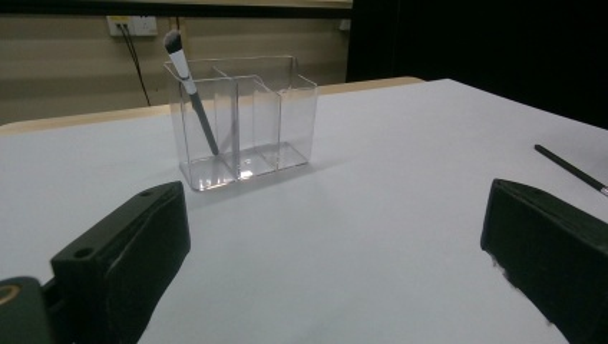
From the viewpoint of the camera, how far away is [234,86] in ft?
0.810

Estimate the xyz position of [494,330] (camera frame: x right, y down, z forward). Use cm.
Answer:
(11.6, 9.7, 18.9)

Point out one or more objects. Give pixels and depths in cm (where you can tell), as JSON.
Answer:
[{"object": "makeup brush", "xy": [187, 80], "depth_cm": 22.6}, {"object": "slim black pencil", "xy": [571, 171], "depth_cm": 36.8}, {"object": "clear plastic organiser", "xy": [245, 118]}]

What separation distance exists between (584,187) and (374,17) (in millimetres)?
1278

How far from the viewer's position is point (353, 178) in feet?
1.060

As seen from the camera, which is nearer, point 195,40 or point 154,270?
point 154,270

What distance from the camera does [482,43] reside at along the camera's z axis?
1130 millimetres

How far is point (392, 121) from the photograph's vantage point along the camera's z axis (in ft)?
1.524

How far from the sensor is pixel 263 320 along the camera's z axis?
7.21 inches

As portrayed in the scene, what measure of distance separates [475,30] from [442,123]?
3.002 feet

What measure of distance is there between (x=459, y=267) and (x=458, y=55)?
123.8 cm

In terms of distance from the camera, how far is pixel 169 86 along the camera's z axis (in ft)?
0.862

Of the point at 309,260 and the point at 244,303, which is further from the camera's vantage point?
the point at 309,260

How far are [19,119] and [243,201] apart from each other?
4.544 ft

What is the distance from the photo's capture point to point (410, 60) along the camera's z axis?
4.788ft

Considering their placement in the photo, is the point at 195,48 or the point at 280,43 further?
the point at 280,43

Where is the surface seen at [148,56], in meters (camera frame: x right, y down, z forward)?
(-0.667, -0.492, 1.319)

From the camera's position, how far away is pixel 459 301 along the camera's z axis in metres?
0.205
